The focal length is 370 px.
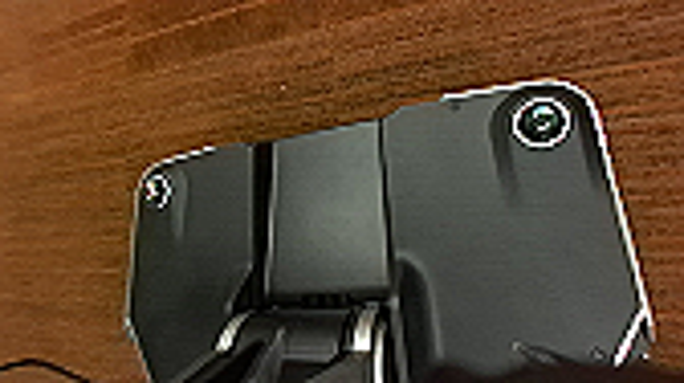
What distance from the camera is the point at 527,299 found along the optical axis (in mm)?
378

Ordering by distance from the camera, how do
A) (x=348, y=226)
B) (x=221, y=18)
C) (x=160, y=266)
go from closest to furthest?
(x=348, y=226), (x=160, y=266), (x=221, y=18)

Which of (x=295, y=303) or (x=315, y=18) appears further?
(x=315, y=18)

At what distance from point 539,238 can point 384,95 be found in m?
0.446

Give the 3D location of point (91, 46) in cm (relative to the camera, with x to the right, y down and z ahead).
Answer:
(-71.6, -41.5, 105.5)

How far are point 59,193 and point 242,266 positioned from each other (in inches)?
34.98

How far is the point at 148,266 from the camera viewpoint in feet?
1.825

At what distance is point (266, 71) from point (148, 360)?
61.1 cm

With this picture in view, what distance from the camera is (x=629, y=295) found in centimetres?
35.0

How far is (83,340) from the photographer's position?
1.010 m

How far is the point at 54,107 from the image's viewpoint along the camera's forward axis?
109.4 centimetres

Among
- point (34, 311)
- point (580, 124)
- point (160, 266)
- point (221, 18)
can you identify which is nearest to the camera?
point (580, 124)

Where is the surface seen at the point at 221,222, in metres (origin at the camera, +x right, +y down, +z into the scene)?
(-0.168, 0.044, 0.520)

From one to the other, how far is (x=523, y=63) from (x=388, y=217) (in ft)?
1.418

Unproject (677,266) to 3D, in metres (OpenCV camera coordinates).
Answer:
(0.523, 0.118, 0.570)

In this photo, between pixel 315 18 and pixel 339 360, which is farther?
pixel 315 18

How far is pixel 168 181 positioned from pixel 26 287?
3.016 ft

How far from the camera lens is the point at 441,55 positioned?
70.5 cm

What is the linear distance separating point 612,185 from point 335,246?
308 millimetres

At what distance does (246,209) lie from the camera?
1.671 ft

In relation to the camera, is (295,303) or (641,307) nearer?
(641,307)

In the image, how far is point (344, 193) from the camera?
0.477 m

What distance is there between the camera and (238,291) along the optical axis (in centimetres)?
49.2
